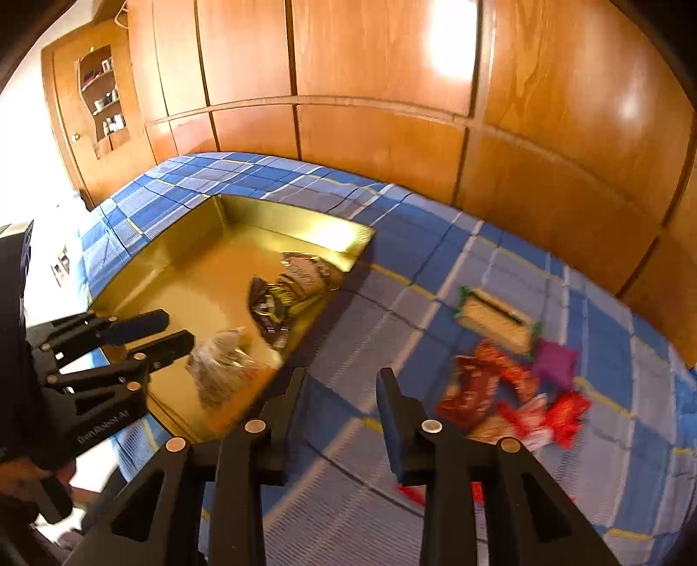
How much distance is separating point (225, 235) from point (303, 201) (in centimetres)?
14.3

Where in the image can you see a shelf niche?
[105,100]

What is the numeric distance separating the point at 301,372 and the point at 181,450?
0.196 feet

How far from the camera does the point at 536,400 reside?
0.19 m

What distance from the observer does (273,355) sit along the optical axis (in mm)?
251

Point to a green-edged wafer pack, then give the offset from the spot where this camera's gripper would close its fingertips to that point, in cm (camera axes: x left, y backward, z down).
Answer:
(497,322), offset (-16.7, -12.7, -1.6)

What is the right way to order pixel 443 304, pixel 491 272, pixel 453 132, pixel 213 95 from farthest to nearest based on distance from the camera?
pixel 213 95
pixel 453 132
pixel 491 272
pixel 443 304

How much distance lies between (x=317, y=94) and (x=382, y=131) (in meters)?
0.17

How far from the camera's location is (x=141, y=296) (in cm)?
30.3

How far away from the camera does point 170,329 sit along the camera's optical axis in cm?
27.0

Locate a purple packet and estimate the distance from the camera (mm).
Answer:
(556, 364), 211 mm

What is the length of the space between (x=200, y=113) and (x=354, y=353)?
936 mm

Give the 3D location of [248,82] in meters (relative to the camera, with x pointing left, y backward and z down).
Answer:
(0.241, -0.483, -0.568)

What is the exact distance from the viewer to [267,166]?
0.55 m

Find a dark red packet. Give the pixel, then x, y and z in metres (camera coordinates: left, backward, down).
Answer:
(471, 392), at (-0.110, -0.201, 0.075)

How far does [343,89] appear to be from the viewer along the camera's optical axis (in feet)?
1.31

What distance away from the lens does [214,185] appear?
0.51 m

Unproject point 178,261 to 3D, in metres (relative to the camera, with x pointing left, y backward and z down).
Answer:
(0.246, -0.346, -0.064)

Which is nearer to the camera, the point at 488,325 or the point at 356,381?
the point at 356,381

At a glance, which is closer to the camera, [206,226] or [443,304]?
[443,304]

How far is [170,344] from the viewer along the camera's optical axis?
148 millimetres
